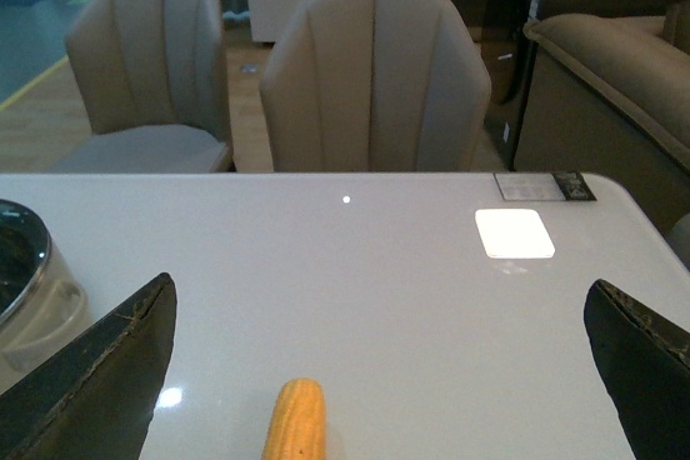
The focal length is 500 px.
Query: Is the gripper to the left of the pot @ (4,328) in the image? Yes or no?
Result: no
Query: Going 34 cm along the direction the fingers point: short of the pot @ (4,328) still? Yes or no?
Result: no
